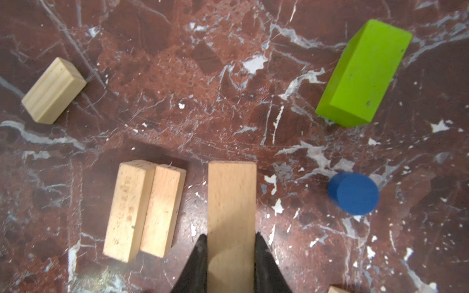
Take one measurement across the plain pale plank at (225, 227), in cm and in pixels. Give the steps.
True span ≈ 2.4 cm
Opposite edges: (208, 227), (254, 227)
Span in pixels = 254 − 208 = 46 px
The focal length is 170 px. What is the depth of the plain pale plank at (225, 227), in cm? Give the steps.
Depth = focal length × true span / span in pixels = 170 × 2.4 / 46 = 8.9 cm
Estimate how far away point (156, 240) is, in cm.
14.9
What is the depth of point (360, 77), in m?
0.114
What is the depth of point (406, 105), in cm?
13.6
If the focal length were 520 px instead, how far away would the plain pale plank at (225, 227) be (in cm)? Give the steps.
Depth = focal length × true span / span in pixels = 520 × 2.4 / 46 = 27.1 cm
